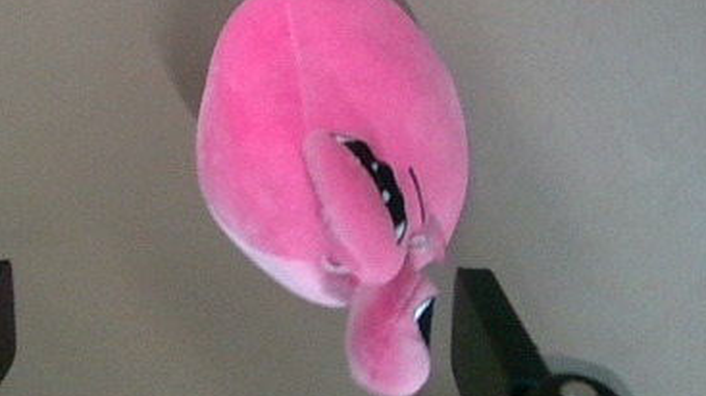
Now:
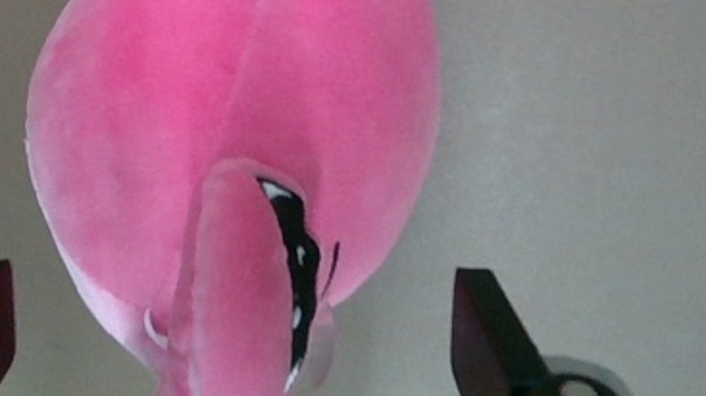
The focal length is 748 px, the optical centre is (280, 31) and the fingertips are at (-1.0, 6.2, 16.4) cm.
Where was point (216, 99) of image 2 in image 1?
[297, 118]
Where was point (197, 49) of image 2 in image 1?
[275, 98]
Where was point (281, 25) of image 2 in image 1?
[314, 63]
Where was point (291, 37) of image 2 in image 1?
[322, 66]
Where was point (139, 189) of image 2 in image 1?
[282, 187]
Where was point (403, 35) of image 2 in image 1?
[389, 37]
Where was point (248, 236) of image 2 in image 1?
[332, 158]
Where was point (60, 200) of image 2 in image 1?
[245, 224]
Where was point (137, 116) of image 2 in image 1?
[261, 150]
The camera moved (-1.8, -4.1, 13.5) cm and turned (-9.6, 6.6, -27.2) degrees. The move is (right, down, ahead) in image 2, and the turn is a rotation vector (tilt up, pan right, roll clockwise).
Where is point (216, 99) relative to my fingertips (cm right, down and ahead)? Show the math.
Same point in image 1: (297, 118)
Lens distortion: small
Corrected for the turn = (297, 118) rotated by (9.6, -6.6, 27.2) degrees = (201, -25)
Parallax in y = -25 - 99 = -124 px
Pixels from centre = -25 - 31 = -56 px
Depth = (focal length × move down - pixels from centre × move ahead) / parallax = (748 × (-4.1) - (-56) × 13.5) / (-124) = (-3066.8 - (-756)) / (-124) = -2310.8 / (-124) = 18.6 cm
Right of the camera = (x - centre x) × depth / focal length = (216 - 280) × 18.6 / 748 = -1.6 cm
Down from the camera = (y - centre y) × depth / focal length = (99 - 31) × 18.6 / 748 = 1.7 cm
From the fingertips = (right, down, depth) - fingertips = (-1.6, 1.7, 18.6) - (-1.0, 6.2, 16.4) = (-0.6, -4.5, 2.2) cm
Between the fingers? no
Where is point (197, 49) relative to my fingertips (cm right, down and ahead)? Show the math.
Same point in image 1: (275, 98)
Lens distortion: small
Corrected for the turn = (275, 98) rotated by (9.6, -6.6, 27.2) degrees = (190, -53)
Parallax in y = -53 - 49 = -102 px
Pixels from centre = -53 - 31 = -84 px
Depth = (focal length × move down - pixels from centre × move ahead) / parallax = (748 × (-4.1) - (-84) × 13.5) / (-102) = (-3066.8 - (-1134)) / (-102) = -1932.8 / (-102) = 18.9 cm
Right of the camera = (x - centre x) × depth / focal length = (197 - 280) × 18.9 / 748 = -2.1 cm
Down from the camera = (y - centre y) × depth / focal length = (49 - 31) × 18.9 / 748 = 0.5 cm
From the fingertips = (right, down, depth) - fingertips = (-2.1, 0.5, 18.9) - (-1.0, 6.2, 16.4) = (-1.1, -5.7, 2.5) cm
Between the fingers? no
